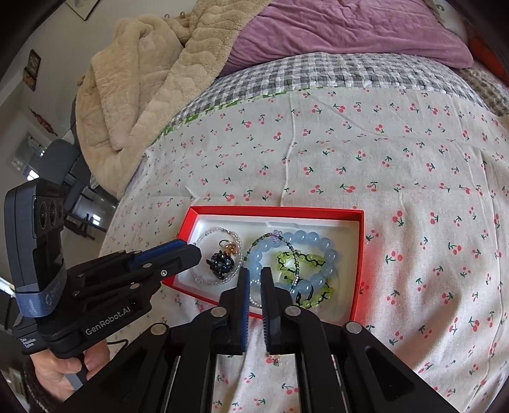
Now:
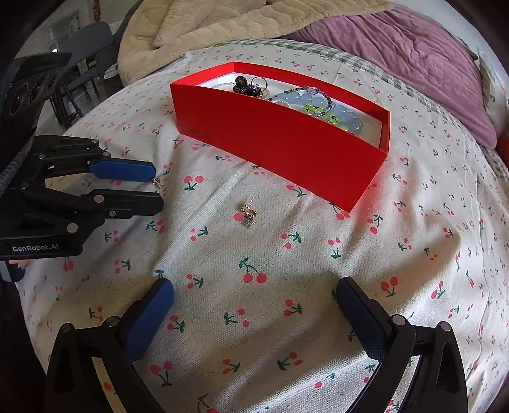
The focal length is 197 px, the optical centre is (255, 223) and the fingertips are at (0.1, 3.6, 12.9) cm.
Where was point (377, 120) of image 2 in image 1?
[353, 221]
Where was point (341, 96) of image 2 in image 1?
[309, 214]
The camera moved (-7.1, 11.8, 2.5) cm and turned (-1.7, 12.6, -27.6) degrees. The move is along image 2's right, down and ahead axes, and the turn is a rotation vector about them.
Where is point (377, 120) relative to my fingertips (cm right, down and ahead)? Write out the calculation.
In image 1: (353, 221)
Lens distortion: too large to triangulate
Depth by eye ≈ 13.4 cm
Right of the camera ≈ 11.0 cm
Down from the camera ≈ -9.4 cm
Offset = (right, down, depth) - fingertips = (11.0, -9.4, 13.4) - (0.1, 3.6, 12.9) = (10.9, -13.0, 0.5) cm
Is that point where the fingertips would close? no
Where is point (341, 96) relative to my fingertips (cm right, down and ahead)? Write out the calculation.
In image 1: (309, 214)
Lens distortion: too large to triangulate
Depth by eye ≈ 14.1 cm
Right of the camera ≈ 8.0 cm
Down from the camera ≈ -11.8 cm
Offset = (right, down, depth) - fingertips = (8.0, -11.8, 14.1) - (0.1, 3.6, 12.9) = (7.9, -15.4, 1.2) cm
Is that point where the fingertips would close? no
